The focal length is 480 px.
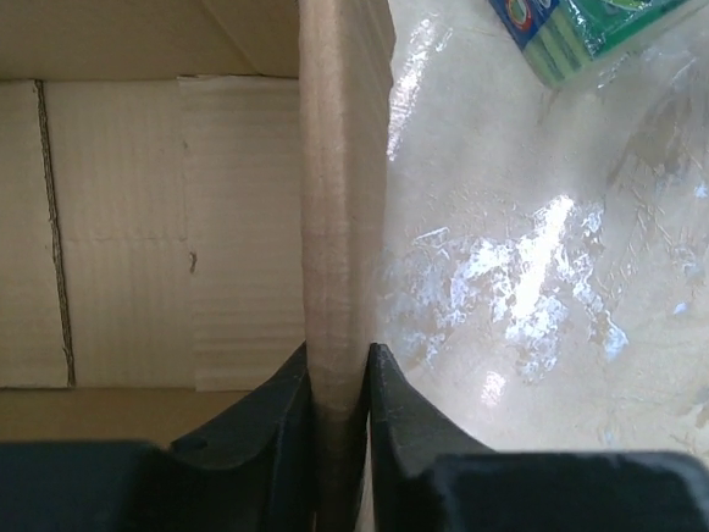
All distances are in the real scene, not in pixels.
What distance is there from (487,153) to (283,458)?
27.3 cm

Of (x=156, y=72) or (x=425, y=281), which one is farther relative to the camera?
(x=425, y=281)

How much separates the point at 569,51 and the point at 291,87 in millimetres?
154

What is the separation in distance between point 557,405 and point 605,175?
0.508ft

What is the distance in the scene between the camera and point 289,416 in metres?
0.086

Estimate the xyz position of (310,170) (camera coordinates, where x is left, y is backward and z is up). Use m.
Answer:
(0.009, -0.101, 0.020)

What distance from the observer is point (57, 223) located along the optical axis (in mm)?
280

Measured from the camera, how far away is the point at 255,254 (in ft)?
0.874

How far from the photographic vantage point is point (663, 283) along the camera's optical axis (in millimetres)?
301

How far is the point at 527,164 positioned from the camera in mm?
304

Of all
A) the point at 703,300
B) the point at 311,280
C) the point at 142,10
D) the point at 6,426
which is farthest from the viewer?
the point at 703,300

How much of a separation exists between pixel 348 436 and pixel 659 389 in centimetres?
28.8

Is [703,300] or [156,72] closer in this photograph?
[156,72]

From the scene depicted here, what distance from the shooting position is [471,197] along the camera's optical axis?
12.11 inches

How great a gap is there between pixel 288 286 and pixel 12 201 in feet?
0.536

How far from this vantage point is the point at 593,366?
0.307 m

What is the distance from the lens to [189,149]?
26.4cm

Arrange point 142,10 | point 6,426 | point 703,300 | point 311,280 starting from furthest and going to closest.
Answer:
point 703,300 > point 6,426 > point 142,10 > point 311,280

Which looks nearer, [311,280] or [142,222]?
[311,280]

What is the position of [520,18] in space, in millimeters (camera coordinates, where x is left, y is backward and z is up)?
(-99, -280, 147)

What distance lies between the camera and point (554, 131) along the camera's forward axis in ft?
0.989

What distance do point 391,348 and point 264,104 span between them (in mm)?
170

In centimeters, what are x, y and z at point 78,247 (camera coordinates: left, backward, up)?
(16.1, -28.2, 1.1)
